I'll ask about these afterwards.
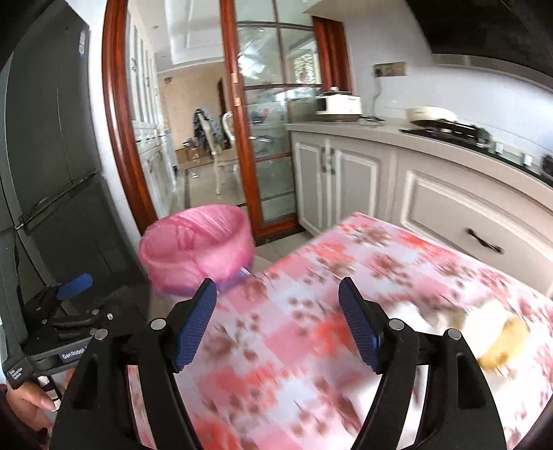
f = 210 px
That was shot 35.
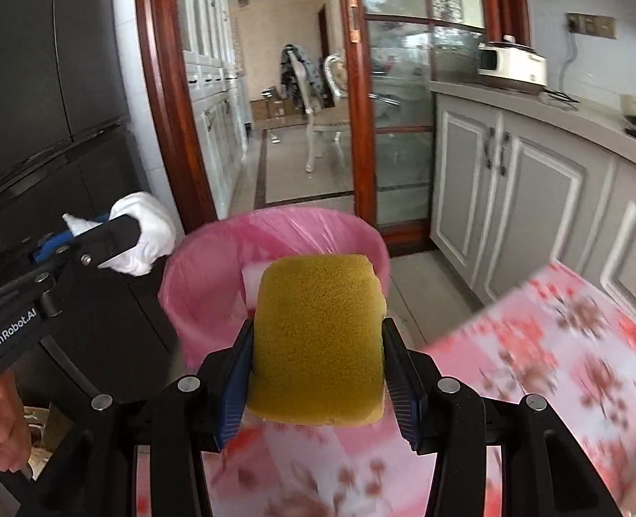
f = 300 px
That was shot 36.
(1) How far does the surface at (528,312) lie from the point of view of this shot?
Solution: 29.1 cm
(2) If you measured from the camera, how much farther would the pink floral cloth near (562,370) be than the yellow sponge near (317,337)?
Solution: 11.6 cm
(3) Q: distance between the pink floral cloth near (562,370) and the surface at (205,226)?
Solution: 44.7 cm
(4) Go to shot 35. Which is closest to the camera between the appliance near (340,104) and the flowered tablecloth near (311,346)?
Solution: the flowered tablecloth
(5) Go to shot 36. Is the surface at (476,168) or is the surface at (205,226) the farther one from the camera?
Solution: the surface at (476,168)
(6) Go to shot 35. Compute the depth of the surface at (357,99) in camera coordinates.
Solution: 104.1 cm
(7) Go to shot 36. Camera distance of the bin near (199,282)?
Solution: 35.1 cm
